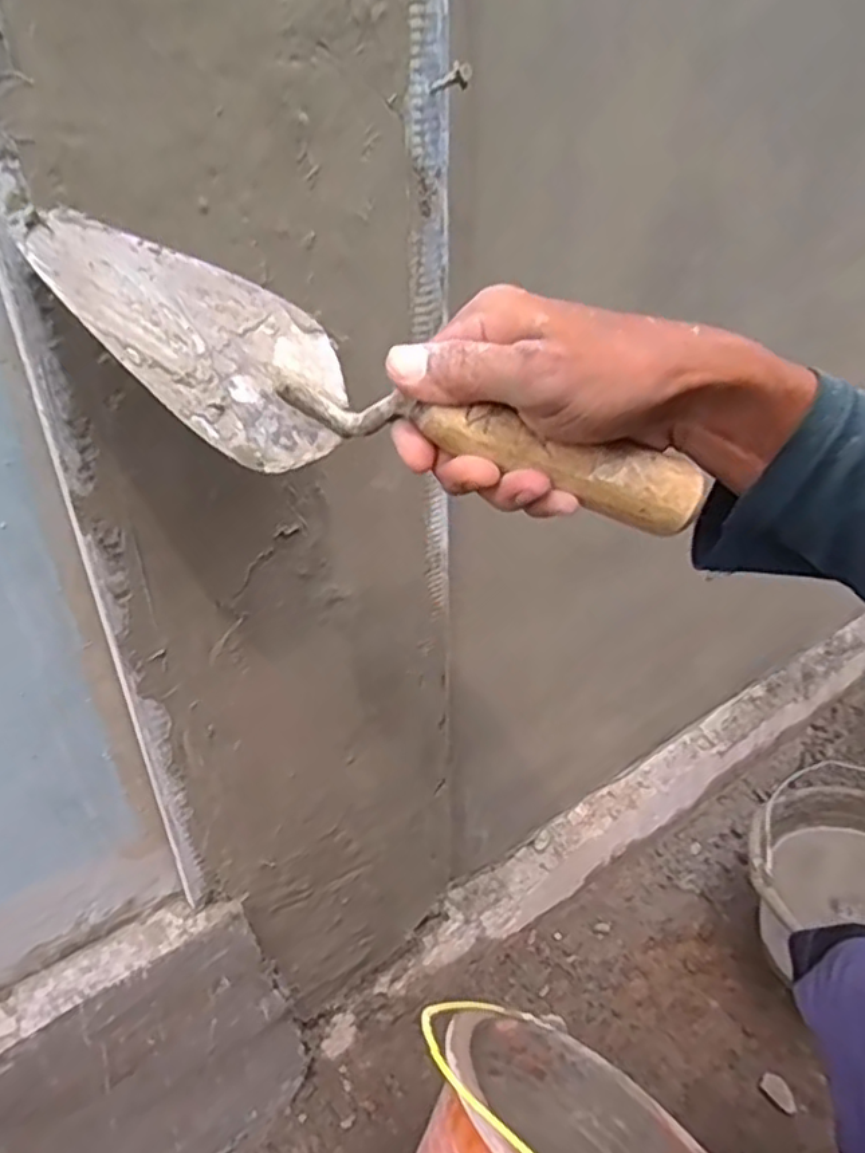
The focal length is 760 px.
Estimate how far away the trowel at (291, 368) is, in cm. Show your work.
Edges: (18, 247), (693, 523)
True span ≈ 33.2 cm
Span in pixels = √((693 − 18)² + (523 − 247)²) = 729 px
Distance = focal length × true span ÷ span in pixels = 760 × 33.2 ÷ 729 = 34.6 cm
